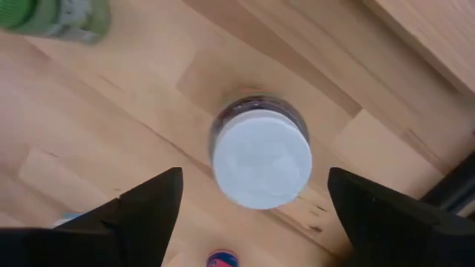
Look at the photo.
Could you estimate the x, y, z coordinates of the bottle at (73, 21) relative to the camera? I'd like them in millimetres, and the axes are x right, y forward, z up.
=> (-116, 170, 81)
